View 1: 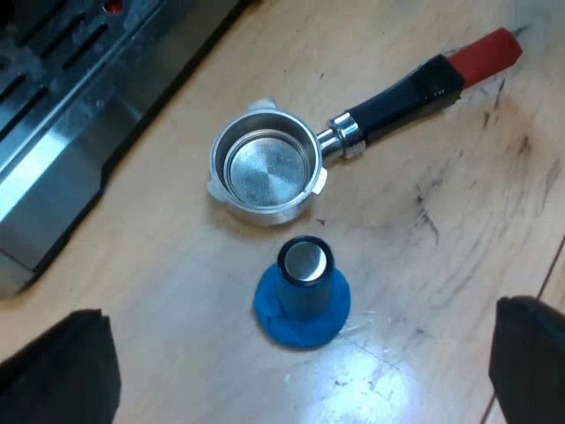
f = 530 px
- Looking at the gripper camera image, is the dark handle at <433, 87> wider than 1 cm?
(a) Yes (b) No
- a
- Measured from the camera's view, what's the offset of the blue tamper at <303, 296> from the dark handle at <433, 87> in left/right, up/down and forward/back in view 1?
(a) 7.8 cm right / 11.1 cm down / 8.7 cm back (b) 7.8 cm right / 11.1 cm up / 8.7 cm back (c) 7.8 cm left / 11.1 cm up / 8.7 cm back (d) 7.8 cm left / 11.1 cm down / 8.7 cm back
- d
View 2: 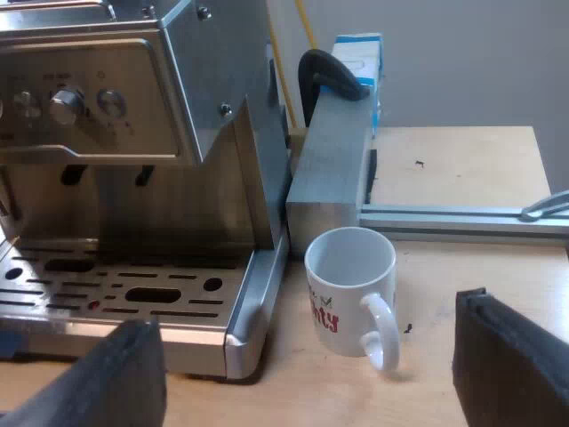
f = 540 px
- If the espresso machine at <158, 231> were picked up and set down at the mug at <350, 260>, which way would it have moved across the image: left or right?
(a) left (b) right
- b
